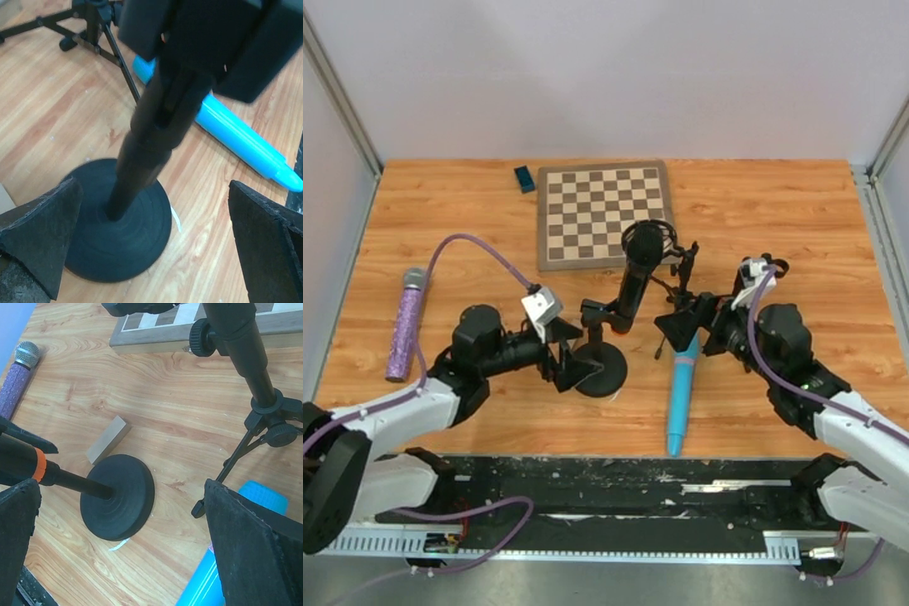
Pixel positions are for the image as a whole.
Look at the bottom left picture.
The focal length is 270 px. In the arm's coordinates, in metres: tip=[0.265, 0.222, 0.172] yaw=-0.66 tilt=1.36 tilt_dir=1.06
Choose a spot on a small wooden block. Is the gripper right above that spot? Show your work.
Small wooden block: at (106, 440)
Spot straight below the gripper: (216, 526)
Gap right in the picture ≈ -0.132 m
Gap up in the picture ≈ 0.129 m
Picture right, in the arm's axes = (cos(yaw), sin(yaw)) = (cos(-0.66), sin(-0.66)) = (0.790, -0.613)
Picture up, in the arm's axes = (-sin(yaw), cos(yaw)) = (0.613, 0.790)
Move = gap right · picture right + gap up · picture up = -0.132 · (0.790, -0.613) + 0.129 · (0.613, 0.790) = (-0.025, 0.183) m
Target = tip + move = (0.265, 0.222) + (-0.025, 0.183) = (0.240, 0.405) m
Distance to move = √((-0.025)² + 0.183²) = 0.185 m
Lined up (within 0.02 m)? 0.185 ≥ 0.02, so no
